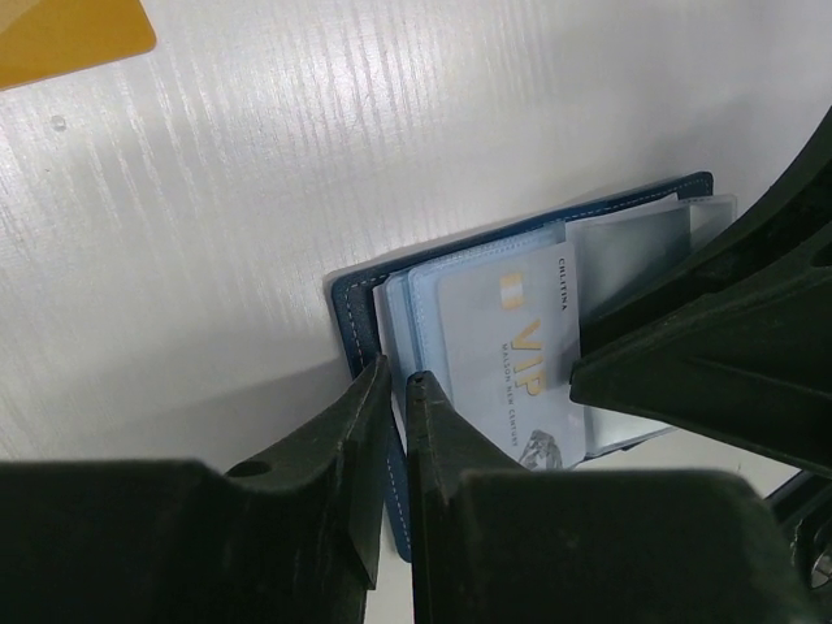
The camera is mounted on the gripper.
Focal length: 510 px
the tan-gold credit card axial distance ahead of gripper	32 mm
